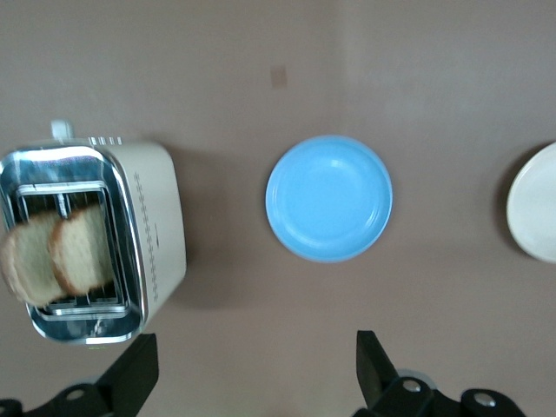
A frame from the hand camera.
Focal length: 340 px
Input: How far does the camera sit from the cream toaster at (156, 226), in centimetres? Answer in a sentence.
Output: In camera coordinates, the cream toaster at (156, 226) has a depth of 44.9 centimetres.
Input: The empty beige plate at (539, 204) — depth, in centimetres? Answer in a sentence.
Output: The empty beige plate at (539, 204) sits 52.9 centimetres from the camera.
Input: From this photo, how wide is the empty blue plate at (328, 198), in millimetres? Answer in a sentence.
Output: From the image, the width of the empty blue plate at (328, 198) is estimated at 201 millimetres.
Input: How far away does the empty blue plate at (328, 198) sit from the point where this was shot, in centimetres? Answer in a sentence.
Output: Along the camera's viewing axis, the empty blue plate at (328, 198) is 54.3 centimetres out.
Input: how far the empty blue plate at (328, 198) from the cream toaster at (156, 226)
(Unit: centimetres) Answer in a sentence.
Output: distance from the empty blue plate at (328, 198) to the cream toaster at (156, 226) is roughly 26.4 centimetres
